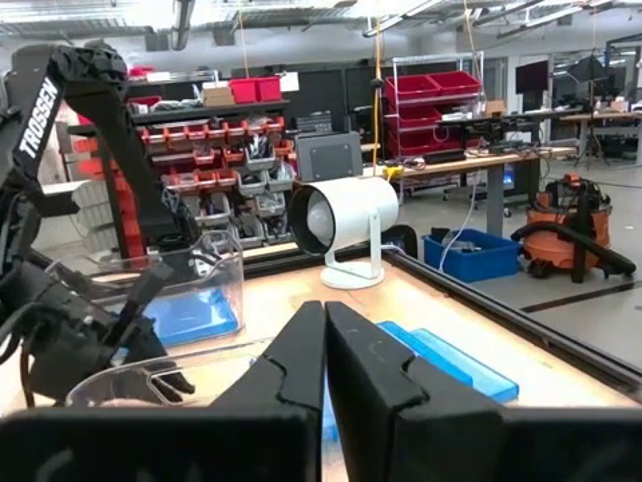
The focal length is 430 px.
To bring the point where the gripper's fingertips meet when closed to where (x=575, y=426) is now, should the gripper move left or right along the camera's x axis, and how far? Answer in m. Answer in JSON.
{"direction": "right", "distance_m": 0.020}

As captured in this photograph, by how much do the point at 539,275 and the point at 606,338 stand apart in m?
0.689

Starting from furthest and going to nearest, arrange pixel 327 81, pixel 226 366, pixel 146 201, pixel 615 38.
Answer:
pixel 615 38 > pixel 327 81 > pixel 146 201 > pixel 226 366

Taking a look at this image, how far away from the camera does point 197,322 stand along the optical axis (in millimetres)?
529

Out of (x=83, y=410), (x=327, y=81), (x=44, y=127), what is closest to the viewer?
(x=83, y=410)

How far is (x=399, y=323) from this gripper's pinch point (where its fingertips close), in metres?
0.444

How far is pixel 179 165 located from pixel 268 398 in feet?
7.146

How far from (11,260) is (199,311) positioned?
255mm

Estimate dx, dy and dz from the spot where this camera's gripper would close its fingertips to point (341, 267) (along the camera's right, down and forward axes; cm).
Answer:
(3.0, 2.3, 59.0)

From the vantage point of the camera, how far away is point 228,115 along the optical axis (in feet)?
6.967

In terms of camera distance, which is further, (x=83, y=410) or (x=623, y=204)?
(x=623, y=204)

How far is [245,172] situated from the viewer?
2.185 m

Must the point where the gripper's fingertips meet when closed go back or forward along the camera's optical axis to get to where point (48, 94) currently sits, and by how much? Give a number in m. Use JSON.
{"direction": "forward", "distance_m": 0.287}

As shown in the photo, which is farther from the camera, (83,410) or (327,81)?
(327,81)

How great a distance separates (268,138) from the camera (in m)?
2.178

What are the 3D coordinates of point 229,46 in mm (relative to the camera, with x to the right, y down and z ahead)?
(-979, -2058, 4509)

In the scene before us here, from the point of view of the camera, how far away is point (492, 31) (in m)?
4.757

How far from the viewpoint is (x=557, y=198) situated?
2565 mm

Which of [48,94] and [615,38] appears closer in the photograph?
[48,94]

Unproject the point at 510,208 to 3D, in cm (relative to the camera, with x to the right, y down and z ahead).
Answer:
(139.8, -24.3, 336.1)

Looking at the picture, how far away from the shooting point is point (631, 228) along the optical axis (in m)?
3.277

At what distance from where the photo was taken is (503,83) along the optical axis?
472.3 cm

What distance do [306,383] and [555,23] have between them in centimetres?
584.2

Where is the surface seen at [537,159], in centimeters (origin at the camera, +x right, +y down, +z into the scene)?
(126.3, -47.6, 266.8)

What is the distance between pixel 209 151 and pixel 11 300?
74.47 inches

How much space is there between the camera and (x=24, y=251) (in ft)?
1.045

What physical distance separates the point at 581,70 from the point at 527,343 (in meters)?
5.155
